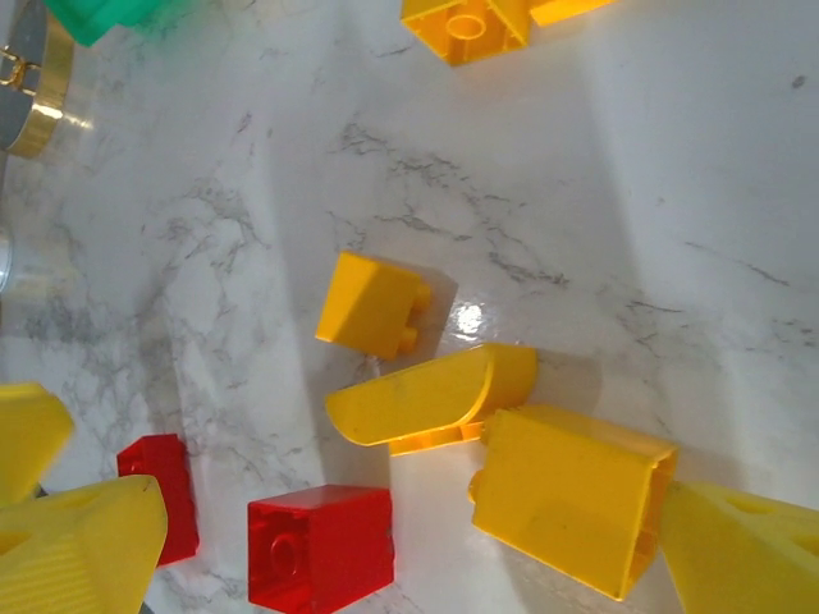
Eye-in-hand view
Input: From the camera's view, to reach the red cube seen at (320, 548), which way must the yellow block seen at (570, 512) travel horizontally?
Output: left
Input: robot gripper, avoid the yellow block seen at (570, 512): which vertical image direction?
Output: up
